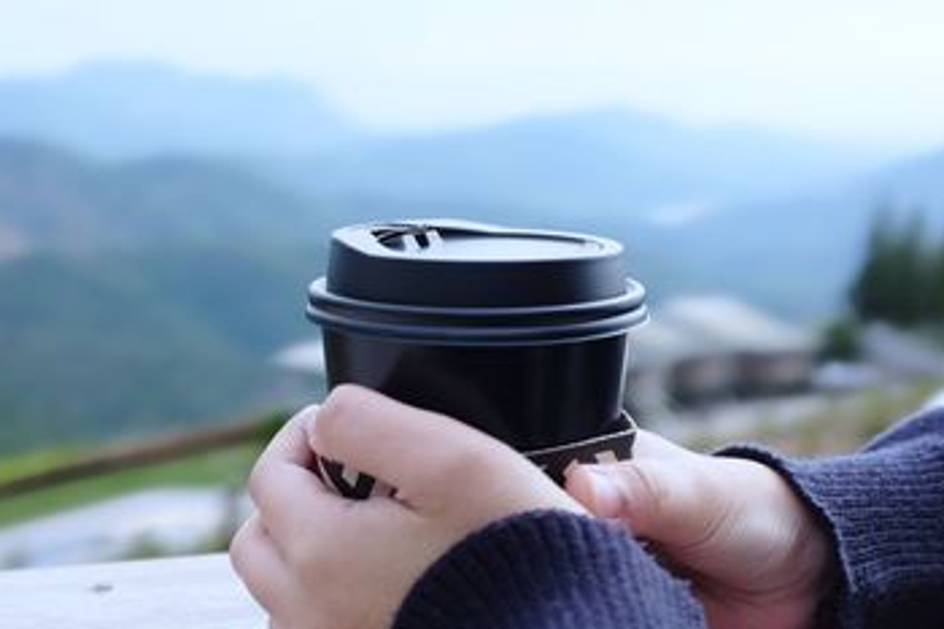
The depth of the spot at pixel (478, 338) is 52.3 cm.
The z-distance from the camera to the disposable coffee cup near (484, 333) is 52.3 cm.
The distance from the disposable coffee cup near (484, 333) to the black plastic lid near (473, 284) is 1.3 cm.
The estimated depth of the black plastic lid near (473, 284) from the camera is 52.2 cm.
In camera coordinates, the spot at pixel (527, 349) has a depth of 53.1 cm.
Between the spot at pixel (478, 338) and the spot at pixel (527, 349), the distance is 1.6 cm.
